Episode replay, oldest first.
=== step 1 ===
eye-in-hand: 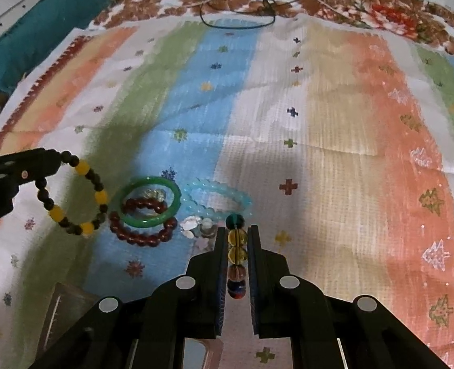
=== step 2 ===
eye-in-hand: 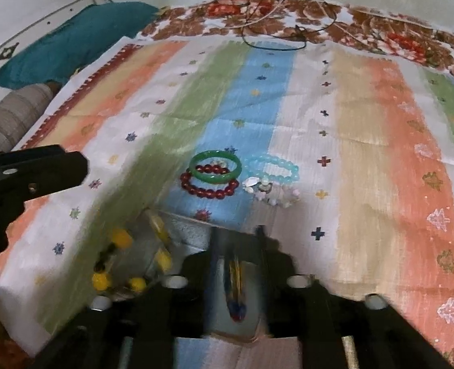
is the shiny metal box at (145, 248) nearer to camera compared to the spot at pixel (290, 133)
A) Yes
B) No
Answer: A) Yes
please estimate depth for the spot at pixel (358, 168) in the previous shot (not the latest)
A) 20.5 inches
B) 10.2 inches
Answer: B) 10.2 inches
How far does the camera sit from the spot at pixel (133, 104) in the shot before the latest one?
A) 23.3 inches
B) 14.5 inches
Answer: B) 14.5 inches
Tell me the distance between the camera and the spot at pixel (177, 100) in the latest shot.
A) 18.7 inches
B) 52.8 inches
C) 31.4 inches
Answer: A) 18.7 inches
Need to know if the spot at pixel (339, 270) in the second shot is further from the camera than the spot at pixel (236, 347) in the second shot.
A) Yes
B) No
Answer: A) Yes
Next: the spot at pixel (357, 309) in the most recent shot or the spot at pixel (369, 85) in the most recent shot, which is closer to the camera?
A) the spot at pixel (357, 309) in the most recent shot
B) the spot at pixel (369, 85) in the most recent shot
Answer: A) the spot at pixel (357, 309) in the most recent shot
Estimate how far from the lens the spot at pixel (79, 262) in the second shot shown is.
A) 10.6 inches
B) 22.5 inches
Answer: A) 10.6 inches
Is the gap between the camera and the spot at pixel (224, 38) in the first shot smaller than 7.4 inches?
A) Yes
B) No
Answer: B) No
